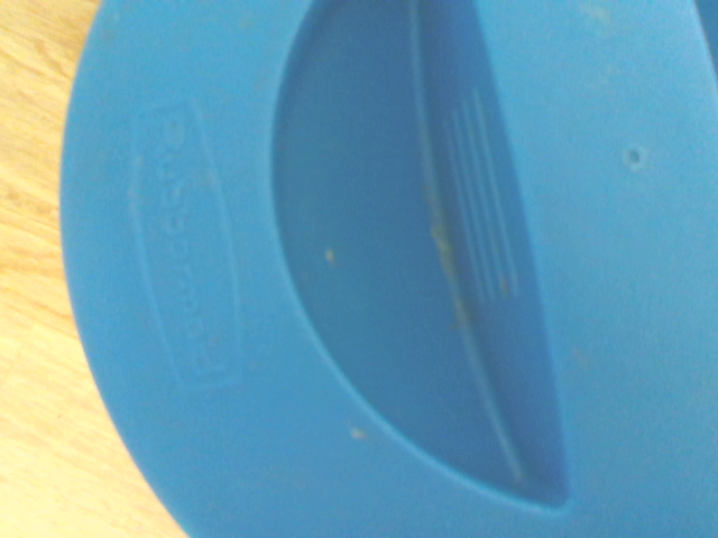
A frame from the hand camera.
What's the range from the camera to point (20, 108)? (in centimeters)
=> 31.4 centimeters.
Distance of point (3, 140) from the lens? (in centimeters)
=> 31.2 centimeters.
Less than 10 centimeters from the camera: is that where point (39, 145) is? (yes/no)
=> No.
